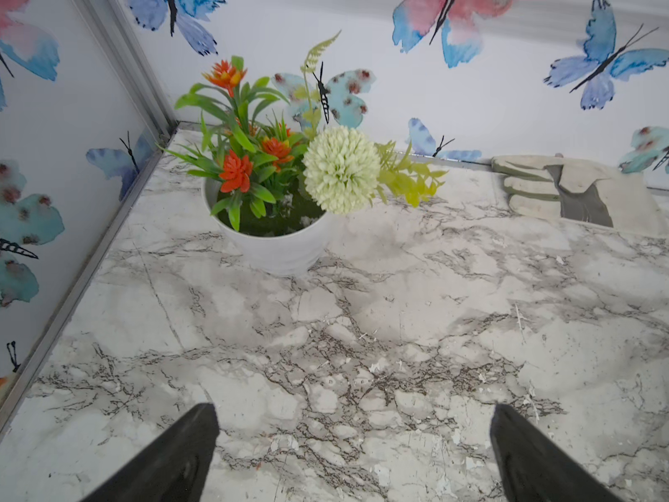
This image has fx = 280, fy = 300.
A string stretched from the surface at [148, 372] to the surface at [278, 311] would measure 140 mm.
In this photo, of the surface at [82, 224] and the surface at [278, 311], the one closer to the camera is the surface at [278, 311].
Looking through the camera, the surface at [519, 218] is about 404 mm away.
